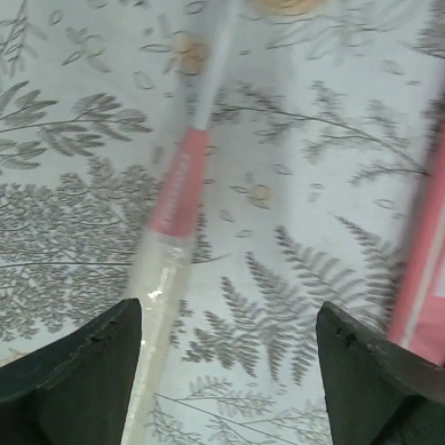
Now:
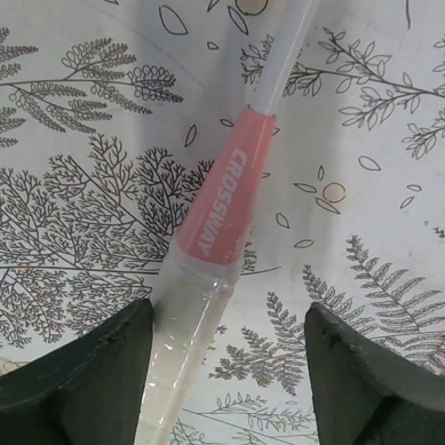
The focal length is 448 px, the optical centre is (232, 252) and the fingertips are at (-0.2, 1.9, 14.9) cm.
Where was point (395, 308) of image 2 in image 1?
[322, 287]
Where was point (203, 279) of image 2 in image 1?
[164, 257]
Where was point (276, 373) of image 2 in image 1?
[237, 354]
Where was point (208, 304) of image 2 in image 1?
[170, 280]
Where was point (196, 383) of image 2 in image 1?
[170, 367]
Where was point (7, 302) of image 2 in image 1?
[22, 296]
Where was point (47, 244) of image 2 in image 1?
[56, 243]
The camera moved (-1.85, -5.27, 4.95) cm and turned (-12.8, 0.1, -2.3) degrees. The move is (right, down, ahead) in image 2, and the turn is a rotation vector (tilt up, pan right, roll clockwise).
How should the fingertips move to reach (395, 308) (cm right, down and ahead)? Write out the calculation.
Match in image 1: (322, 287)
Lens distortion: small
Without the rotation = (322, 287) rotated by (12.8, -0.1, 2.3) degrees = (322, 190)
Disparity in y = 190 - 308 = -118 px
Pixels from centre = 190 - 252 = -62 px
Depth = (focal length × move down - pixels from centre × move ahead) / disparity = (448 × (-5.27) - (-62) × 4.95) / (-118) = (-2360.96 - (-306.9)) / (-118) = -2054.06 / (-118) = 17.4 cm
Right of the camera = (x - centre x) × depth / focal length = (395 - 232) × 17.4 / 448 = 6.3 cm
Down from the camera = (y - centre y) × depth / focal length = (308 - 252) × 17.4 / 448 = 2.2 cm
Offset = (right, down, depth) - fingertips = (6.3, 2.2, 17.4) - (-0.2, 1.9, 14.9) = (6.5, 0.3, 2.5) cm
Between the fingers? no
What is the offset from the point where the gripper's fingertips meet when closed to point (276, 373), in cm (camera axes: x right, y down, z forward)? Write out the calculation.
Match in image 1: (237, 354)
Lens distortion: small
Without the rotation = (237, 354) rotated by (12.8, -0.1, 2.3) degrees = (234, 252)
Disparity in y = 252 - 373 = -121 px
Pixels from centre = 252 - 252 = 0 px
Depth = (focal length × move down - pixels from centre × move ahead) / disparity = (448 × (-5.27) - 0 × 4.95) / (-121) = (-2360.96 - 0) / (-121) = -2360.96 / (-121) = 19.5 cm
Right of the camera = (x - centre x) × depth / focal length = (276 - 232) × 19.5 / 448 = 1.9 cm
Down from the camera = (y - centre y) × depth / focal length = (373 - 252) × 19.5 / 448 = 5.3 cm
Offset = (right, down, depth) - fingertips = (1.9, 5.3, 19.5) - (-0.2, 1.9, 14.9) = (2.1, 3.4, 4.6) cm
Between the fingers? no
